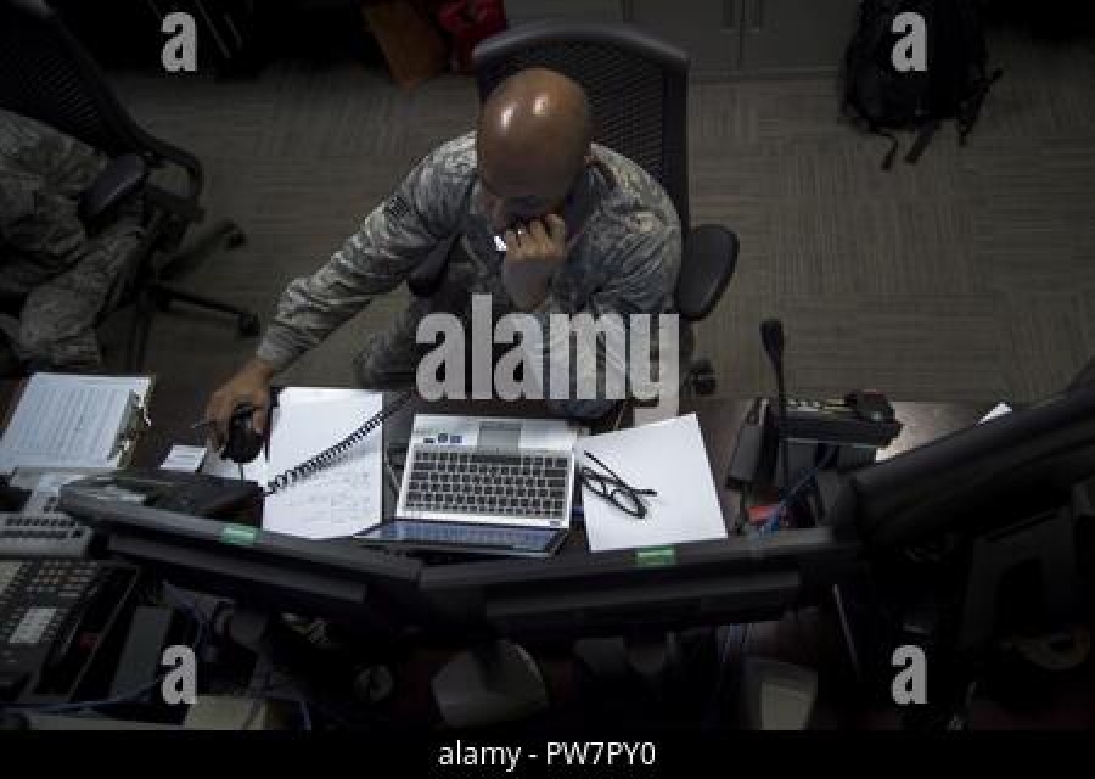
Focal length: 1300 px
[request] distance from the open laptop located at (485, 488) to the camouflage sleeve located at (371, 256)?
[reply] around 0.54 m
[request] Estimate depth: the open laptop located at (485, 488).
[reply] around 2.17 m
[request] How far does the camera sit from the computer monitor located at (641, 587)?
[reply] around 1.64 m
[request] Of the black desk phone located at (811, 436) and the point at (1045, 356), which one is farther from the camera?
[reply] the point at (1045, 356)
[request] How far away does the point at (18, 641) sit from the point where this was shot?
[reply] around 2.03 m
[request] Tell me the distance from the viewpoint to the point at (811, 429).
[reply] around 1.99 m
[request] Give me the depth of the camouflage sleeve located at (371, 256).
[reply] around 2.43 m
